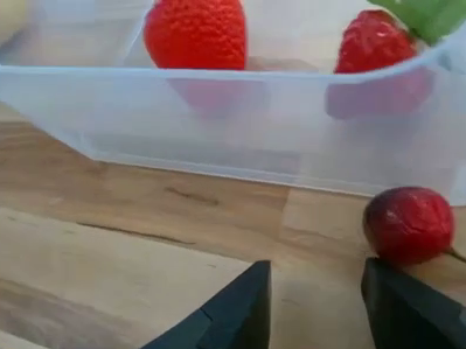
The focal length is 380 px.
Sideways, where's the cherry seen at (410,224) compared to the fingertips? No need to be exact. 2 cm to the right.
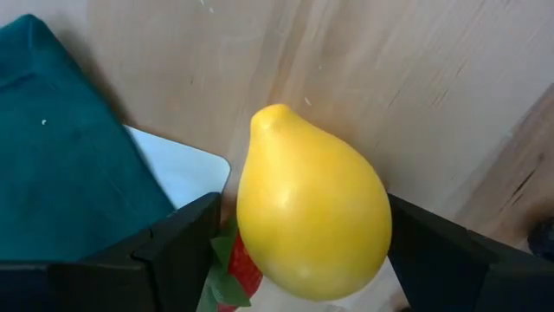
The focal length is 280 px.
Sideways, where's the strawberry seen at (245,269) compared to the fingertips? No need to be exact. 2 cm to the left.
